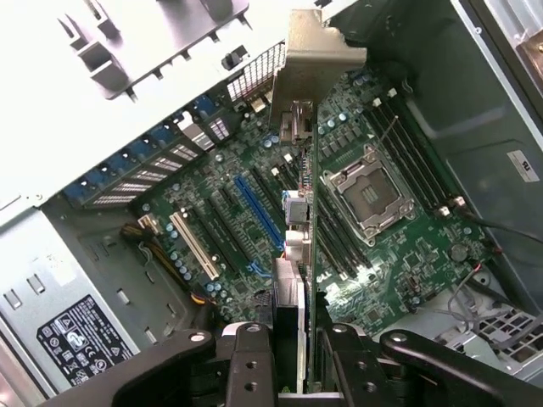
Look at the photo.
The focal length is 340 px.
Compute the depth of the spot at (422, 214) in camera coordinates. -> 38.6 cm.
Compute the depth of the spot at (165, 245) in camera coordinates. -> 38.1 cm.
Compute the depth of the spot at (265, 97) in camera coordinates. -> 36.5 cm.
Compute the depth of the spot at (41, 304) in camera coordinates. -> 23.7 cm.
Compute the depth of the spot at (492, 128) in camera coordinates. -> 28.4 cm.
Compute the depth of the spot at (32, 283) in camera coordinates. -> 23.7 cm.
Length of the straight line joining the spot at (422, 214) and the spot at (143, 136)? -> 30.9 cm.
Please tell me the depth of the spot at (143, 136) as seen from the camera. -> 26.5 cm.
